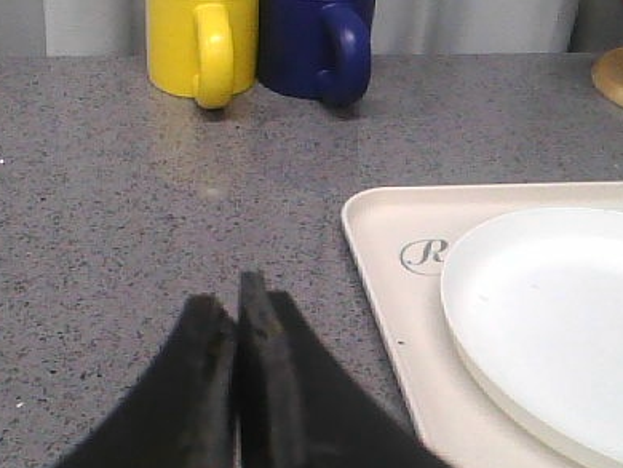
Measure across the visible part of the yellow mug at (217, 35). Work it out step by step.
True span: about 8.3 cm
Opposite edges: (147, 35), (256, 35)
Span in the image = 256 - 147 = 109 px
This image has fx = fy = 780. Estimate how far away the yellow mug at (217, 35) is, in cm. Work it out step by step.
Depth = focal length * true span / span in the image = 780 * 8.3 / 109 = 59.4 cm
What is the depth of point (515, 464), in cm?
31.4
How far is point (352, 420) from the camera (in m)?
0.081
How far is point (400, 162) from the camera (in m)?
0.523
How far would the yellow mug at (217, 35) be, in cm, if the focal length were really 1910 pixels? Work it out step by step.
Depth = focal length * true span / span in the image = 1910 * 8.3 / 109 = 145.4 cm
